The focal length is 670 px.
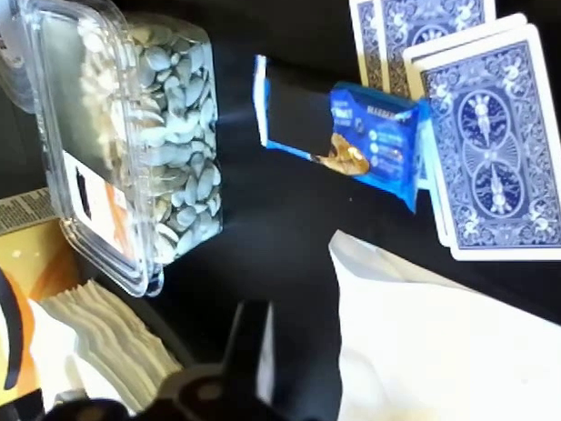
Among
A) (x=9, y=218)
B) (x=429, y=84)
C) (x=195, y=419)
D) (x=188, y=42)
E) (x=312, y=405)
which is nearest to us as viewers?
(x=195, y=419)

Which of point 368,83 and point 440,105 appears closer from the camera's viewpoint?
point 440,105

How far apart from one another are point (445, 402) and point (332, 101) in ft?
0.552

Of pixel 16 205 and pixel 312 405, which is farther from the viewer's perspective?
pixel 16 205

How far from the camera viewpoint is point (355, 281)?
1.107ft

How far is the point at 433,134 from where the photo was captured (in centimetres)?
29.9

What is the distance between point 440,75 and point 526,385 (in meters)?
0.149

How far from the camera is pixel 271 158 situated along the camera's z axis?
0.418 m

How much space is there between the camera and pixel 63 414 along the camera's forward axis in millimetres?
109

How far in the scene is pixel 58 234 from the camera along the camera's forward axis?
600 mm

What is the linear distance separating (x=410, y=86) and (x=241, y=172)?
17.3cm

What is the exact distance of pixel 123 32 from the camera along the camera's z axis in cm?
39.3

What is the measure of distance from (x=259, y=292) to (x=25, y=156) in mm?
422

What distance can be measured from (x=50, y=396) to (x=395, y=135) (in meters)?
0.452

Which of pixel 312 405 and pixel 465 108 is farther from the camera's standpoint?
pixel 312 405

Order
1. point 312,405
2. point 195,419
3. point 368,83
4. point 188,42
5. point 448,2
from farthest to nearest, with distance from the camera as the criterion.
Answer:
point 312,405 > point 188,42 > point 368,83 > point 448,2 > point 195,419

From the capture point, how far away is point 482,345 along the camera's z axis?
0.315 metres

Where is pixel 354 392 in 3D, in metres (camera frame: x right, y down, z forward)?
(0.047, 0.115, 0.415)

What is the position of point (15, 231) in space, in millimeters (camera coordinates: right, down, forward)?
(-218, 18, 570)

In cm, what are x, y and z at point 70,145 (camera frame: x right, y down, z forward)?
(-14.3, -4.4, 47.5)

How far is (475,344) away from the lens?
317mm

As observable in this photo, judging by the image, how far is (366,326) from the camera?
0.367 m

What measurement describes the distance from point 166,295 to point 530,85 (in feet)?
1.247
